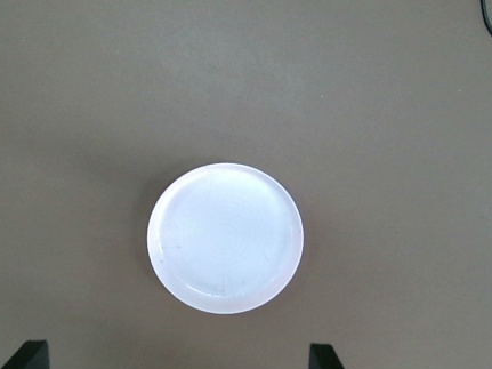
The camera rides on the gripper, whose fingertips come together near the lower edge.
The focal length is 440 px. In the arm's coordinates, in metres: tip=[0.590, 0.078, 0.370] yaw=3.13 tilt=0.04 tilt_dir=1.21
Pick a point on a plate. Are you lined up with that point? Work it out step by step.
Plate: pixel (226, 231)
Where the gripper would land: (204, 198)
Offset right in the image ≈ 0.025 m
Offset up in the image ≈ -0.041 m
Image right, in the arm's axes = (cos(yaw), sin(yaw)) = (cos(3.13), sin(3.13)) = (-1.000, 0.012)
Image up, in the arm's axes = (-sin(yaw), cos(yaw)) = (-0.012, -1.000)
Move = offset right × image right + offset up × image up = 0.025 × (-1.000, 0.012) + (-0.041) × (-0.012, -1.000) = (-0.025, 0.041) m
Target = tip + move = (0.590, 0.078) + (-0.025, 0.041) = (0.565, 0.119) m
Length of the move = √((-0.025)² + 0.041²) = 0.048 m
Lined up (within 0.02 m)? 0.048 ≥ 0.02, so no
